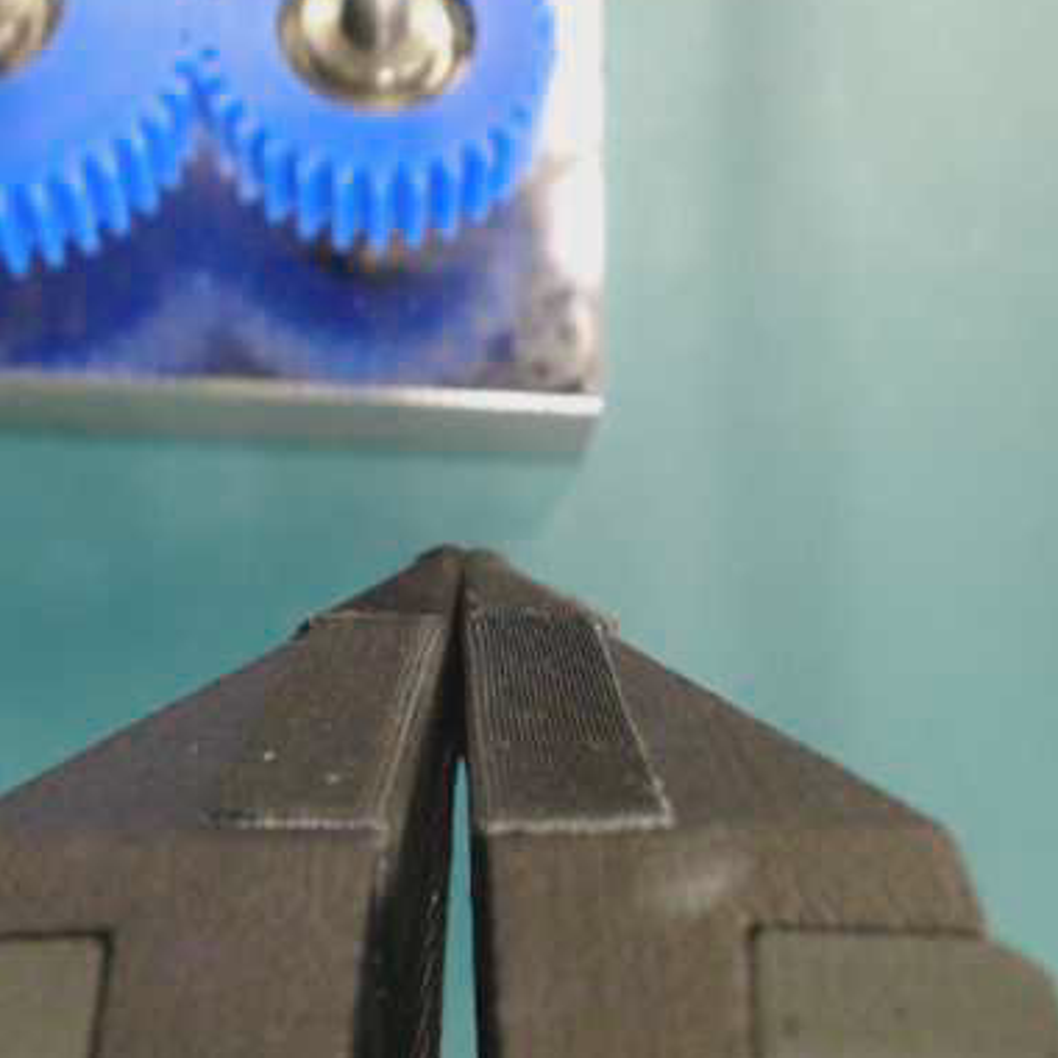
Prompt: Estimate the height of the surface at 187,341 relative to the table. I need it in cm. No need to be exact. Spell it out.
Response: two centimetres

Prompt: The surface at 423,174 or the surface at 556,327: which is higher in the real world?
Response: the surface at 423,174

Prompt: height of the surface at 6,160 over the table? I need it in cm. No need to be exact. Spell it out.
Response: six centimetres

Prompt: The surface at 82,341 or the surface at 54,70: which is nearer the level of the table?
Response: the surface at 82,341

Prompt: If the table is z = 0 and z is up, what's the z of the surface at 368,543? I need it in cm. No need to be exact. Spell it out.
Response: zero centimetres

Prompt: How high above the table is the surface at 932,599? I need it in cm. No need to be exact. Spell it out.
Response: zero centimetres

